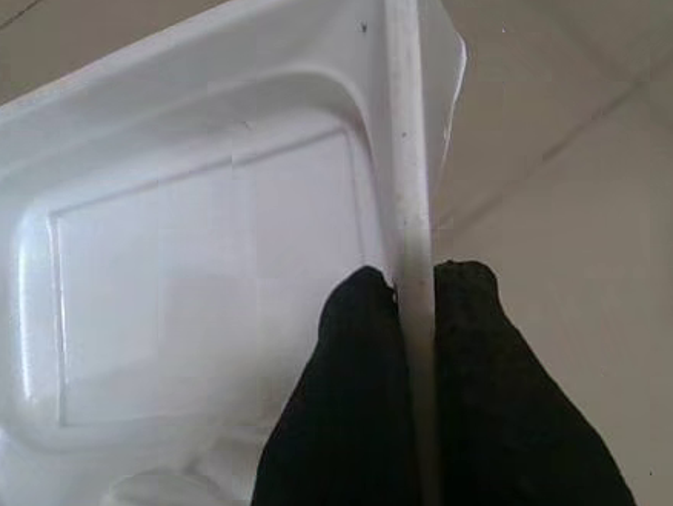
What margin of depth does the point at 513,186 have over the point at 354,8? (Unit: cm) Answer: My estimate is 53.3 centimeters.
distance from camera to the point at 200,277? (Unit: cm) Answer: 16.6 centimeters, roughly.
Compare the point at 361,28 with the point at 232,159: which one is closer to the camera? Answer: The point at 361,28 is closer to the camera.
How far is the point at 86,442 from where the picture was taken? (Unit: cm) Answer: 18.4 centimeters from the camera.
Does the point at 135,99 fall at a range of less than 6 centimeters from the camera? Return a boolean. Answer: false
Not the pixel distance, the real one: how far is the point at 513,186 from the point at 135,99? (Unit: cm) Answer: That's roughly 55.2 centimeters.
How far is the point at 200,277 away from the point at 361,28? (Unit: cm) Answer: 8.0 centimeters
